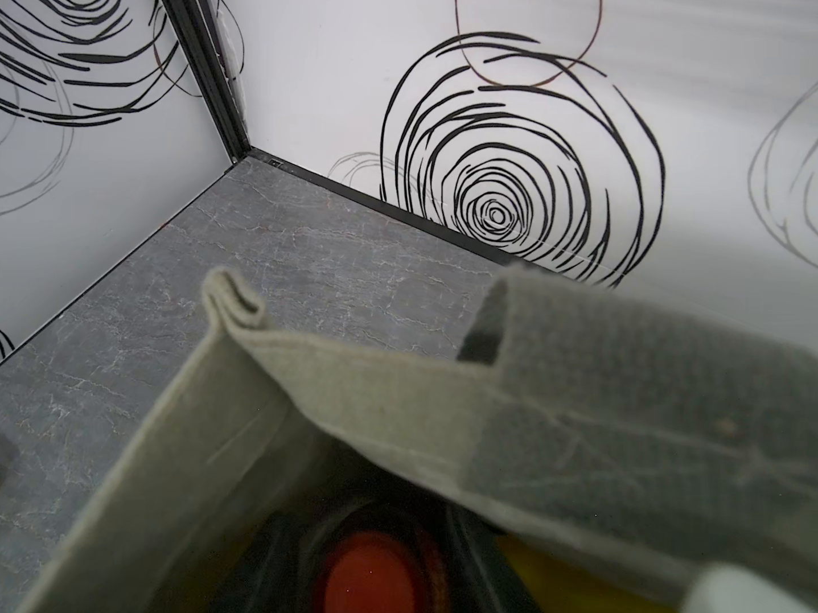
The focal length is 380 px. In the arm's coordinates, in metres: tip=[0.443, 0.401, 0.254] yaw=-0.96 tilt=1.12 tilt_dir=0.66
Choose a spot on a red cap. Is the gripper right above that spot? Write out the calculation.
Red cap: at (370, 583)
Going straight down, the gripper lands at: (401, 588)
Offset right in the picture ≈ 0.000 m
Offset up in the picture ≈ -0.012 m
Picture right, in the arm's axes = (cos(yaw), sin(yaw)) = (cos(-0.96), sin(-0.96)) = (0.574, -0.819)
Picture up, in the arm's axes = (-sin(yaw), cos(yaw)) = (0.819, 0.574)
Move = offset right · picture right + offset up · picture up = 0.000 · (0.574, -0.819) + (-0.012) · (0.819, 0.574) = (-0.010, -0.007) m
Target = tip + move = (0.443, 0.401) + (-0.010, -0.007) = (0.433, 0.394) m
Length of the move = √((-0.010)² + (-0.007)²) = 0.012 m
Lined up (within 0.02 m)? 0.012 < 0.02, so yes
